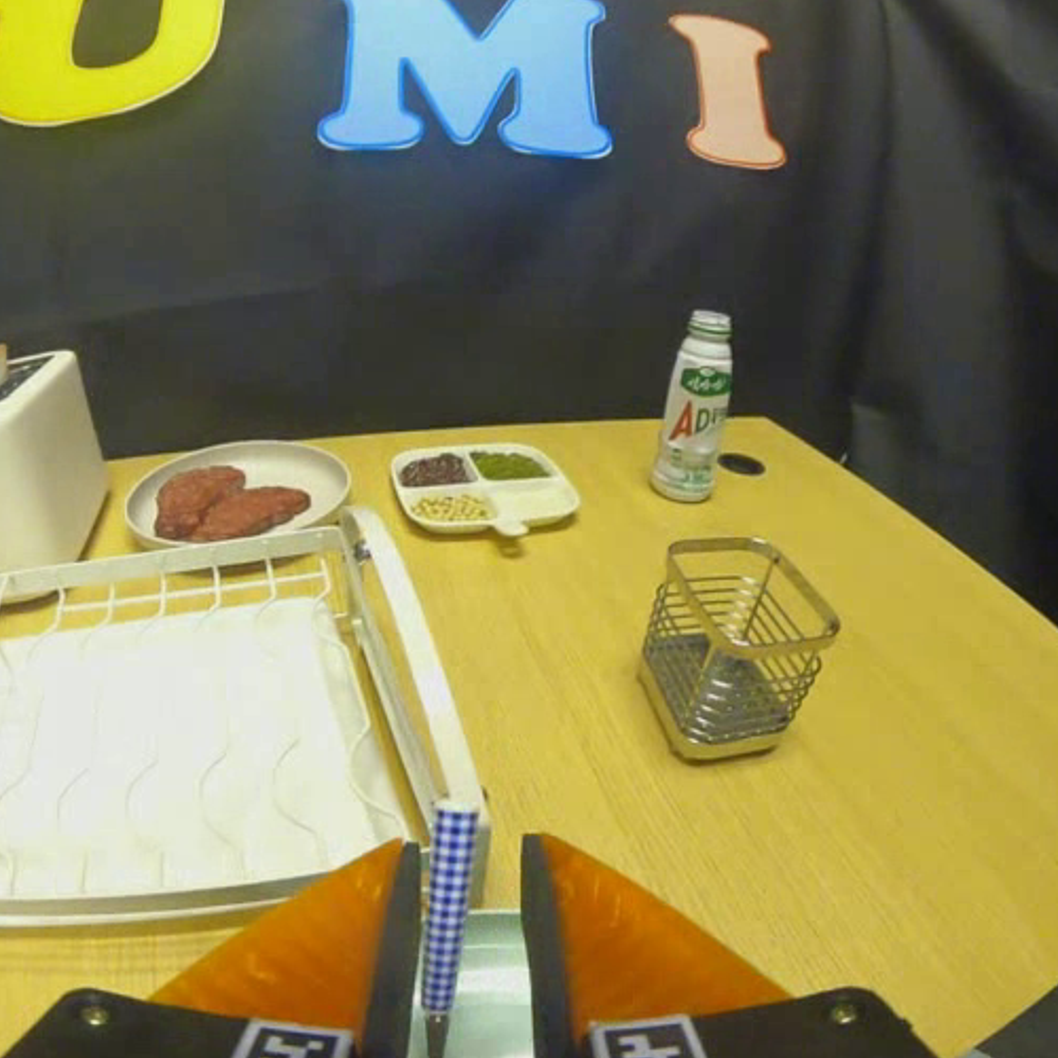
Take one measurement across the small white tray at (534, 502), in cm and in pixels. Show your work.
Actual size ≈ 15.9 cm
Opposite edges: (394, 487), (574, 487)
Size in the image = 574 - 394 = 180 px
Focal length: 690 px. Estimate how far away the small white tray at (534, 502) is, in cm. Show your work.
Depth = focal length * actual size / size in the image = 690 * 15.9 / 180 = 61.0 cm
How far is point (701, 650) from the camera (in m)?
0.338
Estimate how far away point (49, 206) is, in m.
0.504
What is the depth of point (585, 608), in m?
0.476
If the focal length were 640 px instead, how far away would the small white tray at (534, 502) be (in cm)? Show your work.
Depth = focal length * actual size / size in the image = 640 * 15.9 / 180 = 56.5 cm
